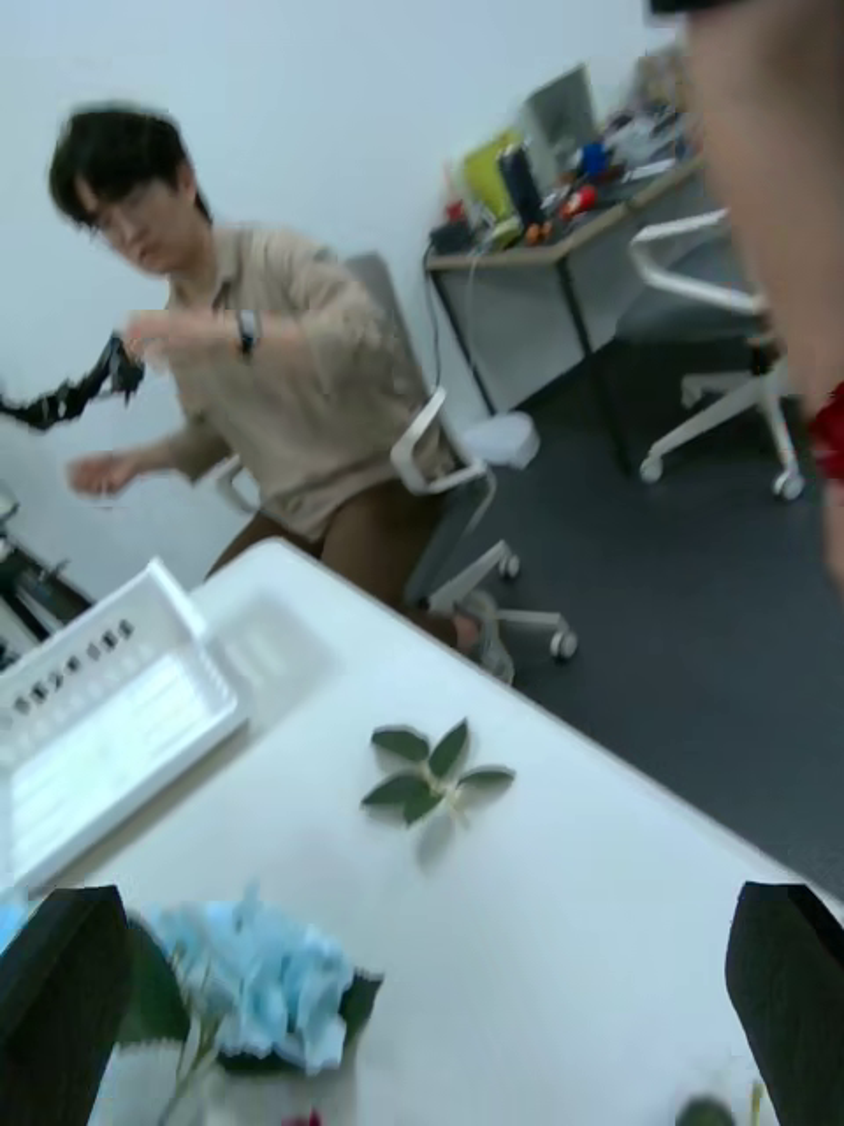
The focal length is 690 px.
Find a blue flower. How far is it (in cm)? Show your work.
Position in the image: (262, 979)
Endpoints: (226, 903), (320, 1068)
Apparent size = sqrt((320 - 226)^2 + (1068 - 903)^2) = 190 px
Actual size: about 11.8 cm
Distance = focal length * actual size / apparent size = 690 * 11.8 / 190 = 42.9 cm
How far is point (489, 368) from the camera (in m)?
2.675
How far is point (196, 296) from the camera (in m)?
1.247
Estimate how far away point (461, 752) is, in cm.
56.9
